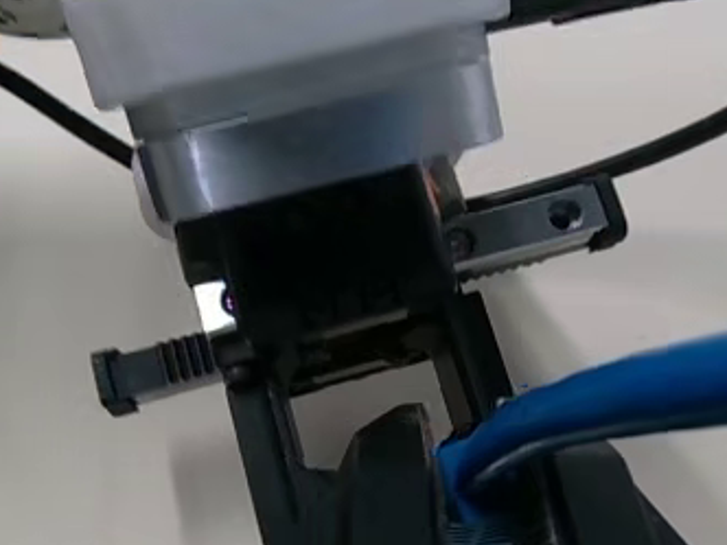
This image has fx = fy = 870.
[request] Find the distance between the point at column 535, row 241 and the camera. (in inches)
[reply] 6.0 inches
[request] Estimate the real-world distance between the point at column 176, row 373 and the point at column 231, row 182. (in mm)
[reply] 60 millimetres
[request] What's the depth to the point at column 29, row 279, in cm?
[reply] 25.1 centimetres
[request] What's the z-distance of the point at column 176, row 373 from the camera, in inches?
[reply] 6.1 inches
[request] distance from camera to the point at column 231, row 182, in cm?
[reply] 10.4 centimetres
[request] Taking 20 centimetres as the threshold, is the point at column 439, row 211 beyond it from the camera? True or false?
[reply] false
